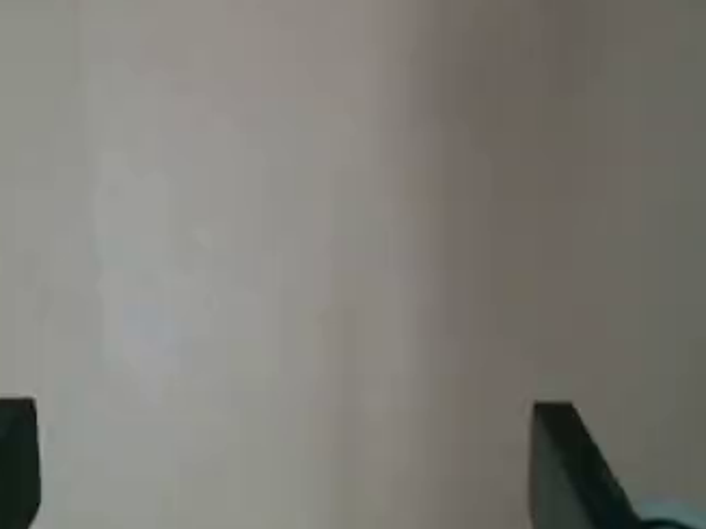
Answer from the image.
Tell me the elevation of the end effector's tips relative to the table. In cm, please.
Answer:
43.8cm
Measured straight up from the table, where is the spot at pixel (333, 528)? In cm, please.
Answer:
0.0cm
